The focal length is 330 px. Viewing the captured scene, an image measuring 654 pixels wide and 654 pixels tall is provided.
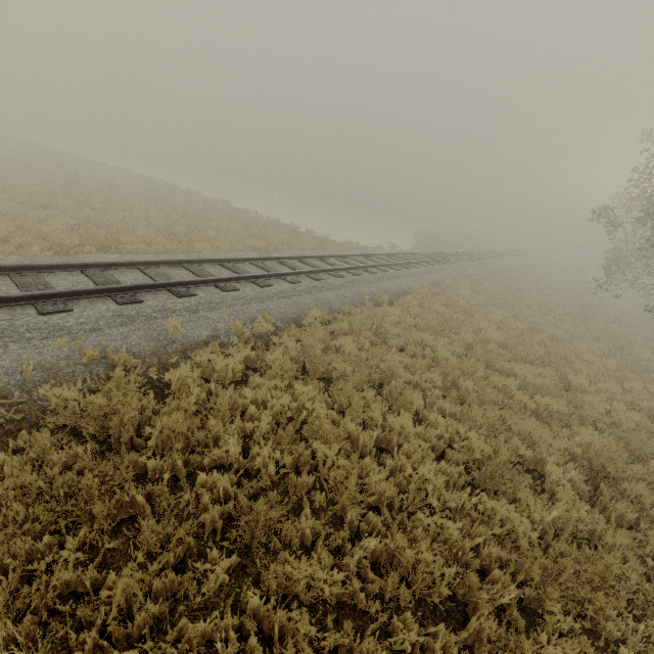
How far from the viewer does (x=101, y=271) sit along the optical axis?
7660 millimetres

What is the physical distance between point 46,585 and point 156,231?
12.5 meters

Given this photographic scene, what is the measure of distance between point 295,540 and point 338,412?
8.55 ft

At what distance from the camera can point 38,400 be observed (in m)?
4.44

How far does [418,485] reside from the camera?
4535 millimetres

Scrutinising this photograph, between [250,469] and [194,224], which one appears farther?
[194,224]

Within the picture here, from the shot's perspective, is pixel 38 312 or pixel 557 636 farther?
pixel 38 312

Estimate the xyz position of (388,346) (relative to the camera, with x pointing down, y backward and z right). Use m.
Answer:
(0.55, -9.01, 1.70)

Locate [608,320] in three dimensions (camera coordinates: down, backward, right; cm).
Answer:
(-37, -1800, 1550)

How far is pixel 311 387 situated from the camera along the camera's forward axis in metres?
5.99

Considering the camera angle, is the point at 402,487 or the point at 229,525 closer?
the point at 229,525

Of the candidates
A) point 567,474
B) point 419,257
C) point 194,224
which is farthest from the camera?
point 419,257

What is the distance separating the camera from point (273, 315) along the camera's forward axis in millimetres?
7781

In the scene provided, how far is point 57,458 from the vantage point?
389 centimetres

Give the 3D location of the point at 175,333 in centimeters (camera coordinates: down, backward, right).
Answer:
(13, -634, -294)

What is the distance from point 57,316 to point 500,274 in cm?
2546

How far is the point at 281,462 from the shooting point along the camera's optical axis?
434cm

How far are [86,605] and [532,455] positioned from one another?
6.51 metres

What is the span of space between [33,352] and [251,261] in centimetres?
711

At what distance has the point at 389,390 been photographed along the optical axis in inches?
272

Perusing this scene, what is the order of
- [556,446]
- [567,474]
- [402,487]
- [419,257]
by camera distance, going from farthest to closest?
[419,257] → [556,446] → [567,474] → [402,487]

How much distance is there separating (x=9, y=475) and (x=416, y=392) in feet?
19.3
